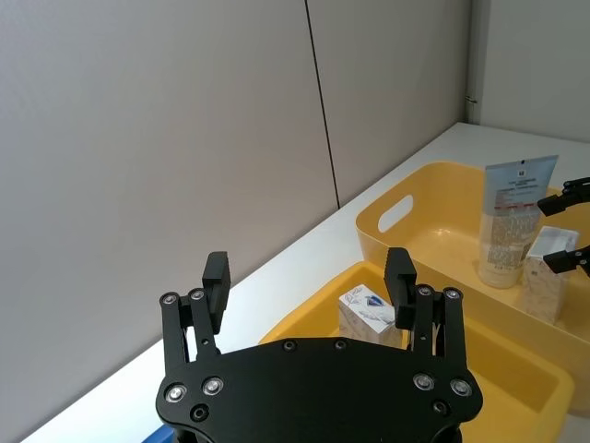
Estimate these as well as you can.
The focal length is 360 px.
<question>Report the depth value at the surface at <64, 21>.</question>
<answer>0.308 meters</answer>
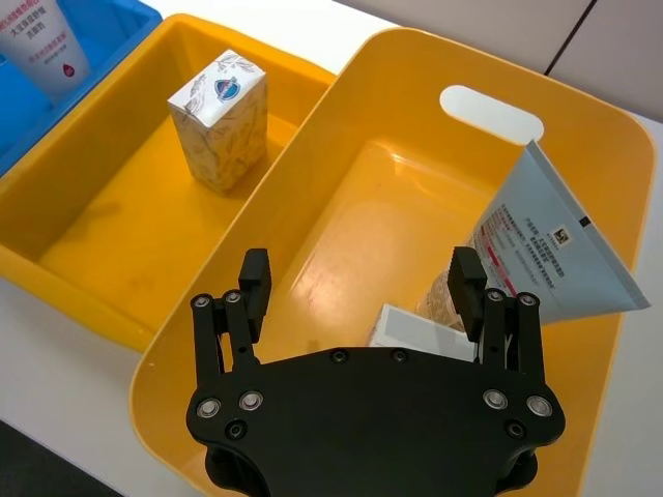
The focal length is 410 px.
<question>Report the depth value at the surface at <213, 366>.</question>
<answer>0.139 meters</answer>
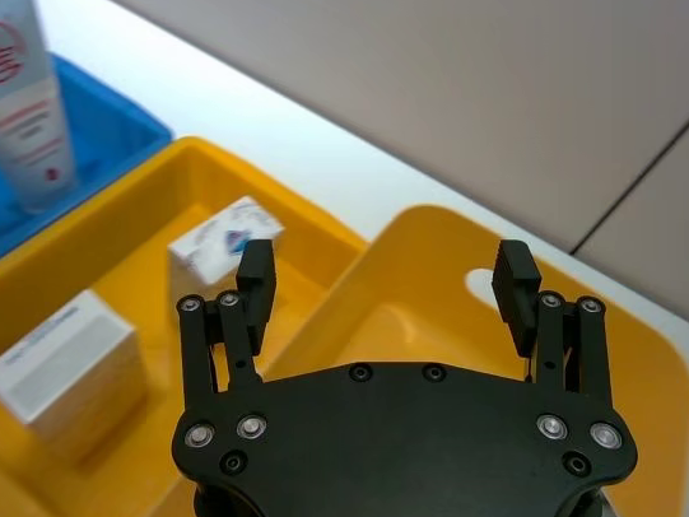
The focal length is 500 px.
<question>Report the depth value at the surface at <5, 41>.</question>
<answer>0.260 meters</answer>
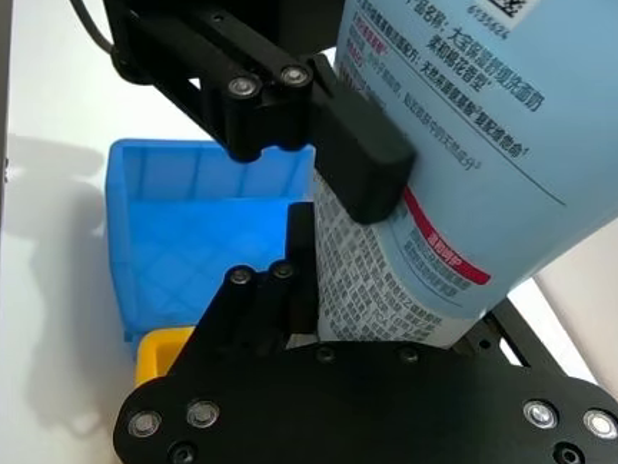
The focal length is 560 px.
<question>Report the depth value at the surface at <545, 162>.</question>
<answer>0.090 meters</answer>
